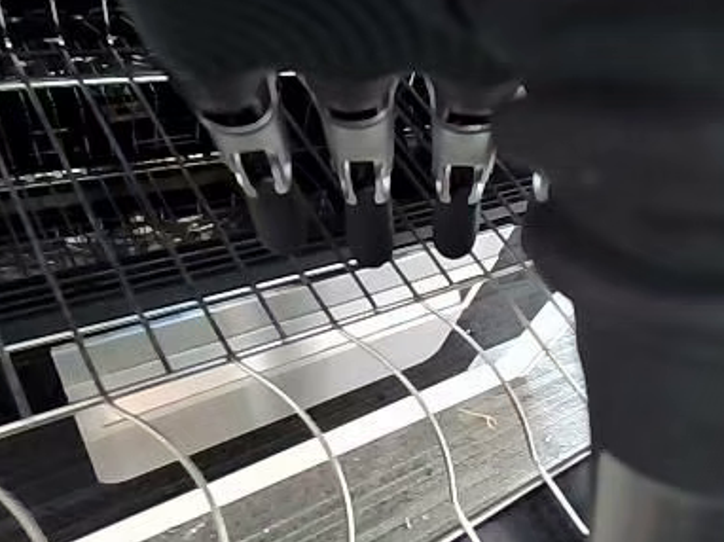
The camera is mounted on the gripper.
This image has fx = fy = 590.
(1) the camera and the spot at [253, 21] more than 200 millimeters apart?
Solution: no
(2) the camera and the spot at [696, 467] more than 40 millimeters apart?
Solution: yes
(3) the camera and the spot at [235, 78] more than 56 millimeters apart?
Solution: yes
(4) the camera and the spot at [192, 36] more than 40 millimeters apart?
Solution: yes
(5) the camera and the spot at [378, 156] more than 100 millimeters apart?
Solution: yes
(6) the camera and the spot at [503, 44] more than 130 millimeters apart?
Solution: no
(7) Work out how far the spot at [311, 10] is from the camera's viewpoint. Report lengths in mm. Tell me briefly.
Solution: Estimated at 78 millimeters.
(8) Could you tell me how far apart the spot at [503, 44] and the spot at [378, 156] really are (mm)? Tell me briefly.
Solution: Close to 95 millimeters.
